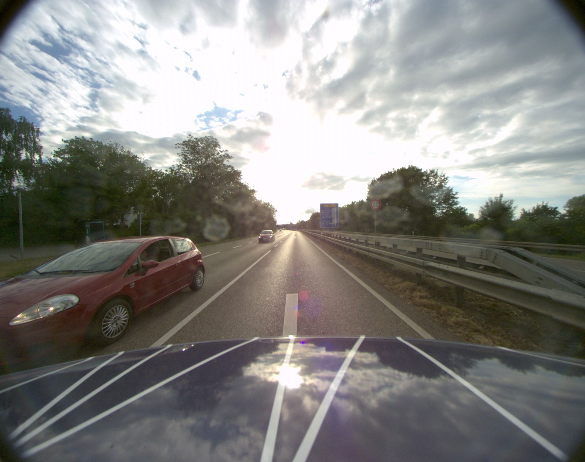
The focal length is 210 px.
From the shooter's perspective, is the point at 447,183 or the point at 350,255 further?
the point at 447,183

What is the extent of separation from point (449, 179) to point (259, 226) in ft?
192

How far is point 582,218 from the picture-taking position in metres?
21.8

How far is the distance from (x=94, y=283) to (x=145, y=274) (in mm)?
628

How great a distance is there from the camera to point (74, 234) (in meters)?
25.4

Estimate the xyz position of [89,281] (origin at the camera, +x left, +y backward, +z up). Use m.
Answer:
(2.87, -2.88, -0.67)

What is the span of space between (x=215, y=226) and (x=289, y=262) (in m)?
26.6

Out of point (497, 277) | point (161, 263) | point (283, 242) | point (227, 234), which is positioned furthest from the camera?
point (227, 234)

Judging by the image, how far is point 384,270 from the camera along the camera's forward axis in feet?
24.7

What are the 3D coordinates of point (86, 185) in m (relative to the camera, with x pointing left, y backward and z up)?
(26.67, -26.44, 6.16)

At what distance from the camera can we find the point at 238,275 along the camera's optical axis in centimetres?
754

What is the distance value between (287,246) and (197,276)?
14.0m

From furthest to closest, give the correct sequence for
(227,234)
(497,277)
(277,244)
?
(227,234) > (277,244) > (497,277)

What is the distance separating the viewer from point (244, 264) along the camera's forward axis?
9767 mm

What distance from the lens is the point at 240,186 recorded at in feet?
147

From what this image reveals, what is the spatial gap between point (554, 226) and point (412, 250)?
31.3 meters

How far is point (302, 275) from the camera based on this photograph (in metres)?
7.22

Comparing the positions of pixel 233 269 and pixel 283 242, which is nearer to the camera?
pixel 233 269

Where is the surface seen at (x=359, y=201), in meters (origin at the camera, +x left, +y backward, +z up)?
(-17.93, -55.56, 8.51)

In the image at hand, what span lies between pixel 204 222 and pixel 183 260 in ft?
86.5

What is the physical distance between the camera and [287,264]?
9364 millimetres

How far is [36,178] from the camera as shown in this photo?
21152 mm
